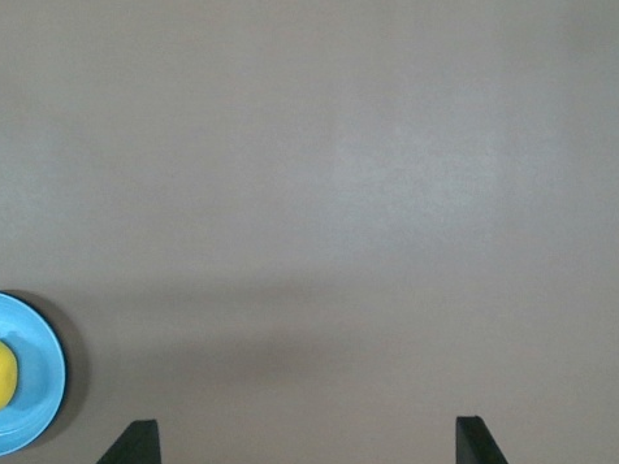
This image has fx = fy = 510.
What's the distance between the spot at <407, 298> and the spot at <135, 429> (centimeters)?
49.1
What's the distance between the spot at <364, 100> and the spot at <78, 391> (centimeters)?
49.6
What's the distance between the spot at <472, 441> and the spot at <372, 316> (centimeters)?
48.0
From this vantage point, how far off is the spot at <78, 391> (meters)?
0.627
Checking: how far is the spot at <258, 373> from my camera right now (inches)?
24.2
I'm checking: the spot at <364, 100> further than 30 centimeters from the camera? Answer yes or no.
yes
